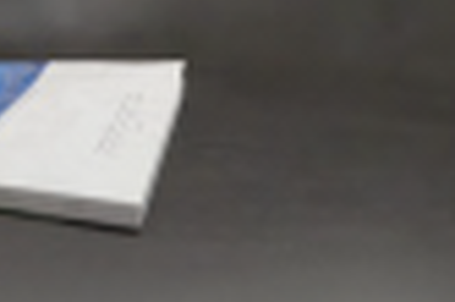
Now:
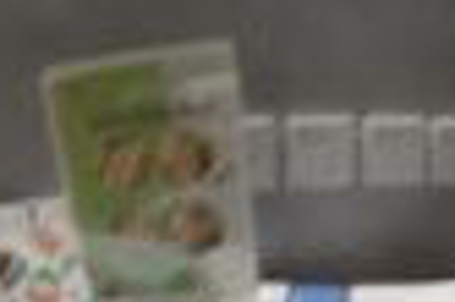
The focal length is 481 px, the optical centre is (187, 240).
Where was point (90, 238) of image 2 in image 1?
out of view
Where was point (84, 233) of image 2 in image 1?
out of view
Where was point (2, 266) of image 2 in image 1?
out of view
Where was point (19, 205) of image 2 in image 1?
out of view
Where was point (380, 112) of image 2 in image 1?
out of view
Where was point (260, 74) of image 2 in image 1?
out of view
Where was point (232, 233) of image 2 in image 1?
out of view
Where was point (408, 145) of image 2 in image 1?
out of view
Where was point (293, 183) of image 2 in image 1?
out of view
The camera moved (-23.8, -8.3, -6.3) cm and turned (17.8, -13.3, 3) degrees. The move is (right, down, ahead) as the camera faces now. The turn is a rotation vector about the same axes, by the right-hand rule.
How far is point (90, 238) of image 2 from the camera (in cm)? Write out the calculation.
In image 1: out of view, so can't triangulate
Depth by eye ≈ 56.6 cm
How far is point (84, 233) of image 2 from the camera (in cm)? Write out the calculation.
In image 1: out of view, so can't triangulate
Depth by eye ≈ 56.4 cm
